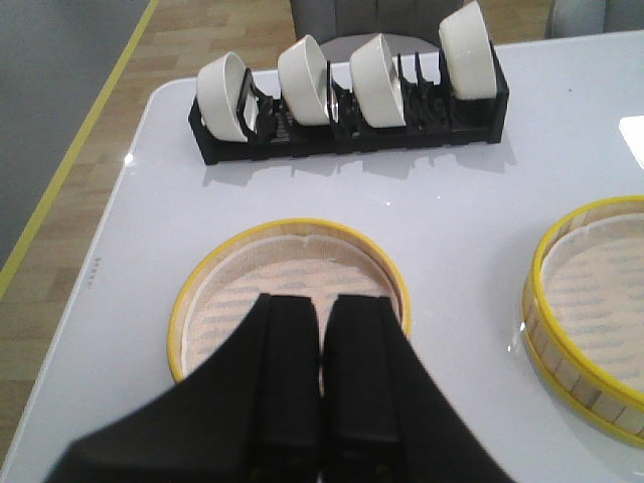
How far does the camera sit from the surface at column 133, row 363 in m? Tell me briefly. About 0.505 m.
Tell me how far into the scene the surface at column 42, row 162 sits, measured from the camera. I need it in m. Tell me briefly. Around 1.968 m.
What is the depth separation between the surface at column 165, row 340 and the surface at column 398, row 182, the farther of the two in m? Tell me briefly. Roughly 0.106 m farther from the camera.
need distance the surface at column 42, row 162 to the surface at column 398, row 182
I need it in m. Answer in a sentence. I'd say 1.812 m.
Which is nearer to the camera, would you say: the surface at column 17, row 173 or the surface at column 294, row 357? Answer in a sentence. The closer one is the surface at column 294, row 357.
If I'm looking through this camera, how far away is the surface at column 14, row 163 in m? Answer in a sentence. It's 1.827 m away.
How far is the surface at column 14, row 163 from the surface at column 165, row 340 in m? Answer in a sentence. I get 1.660 m.
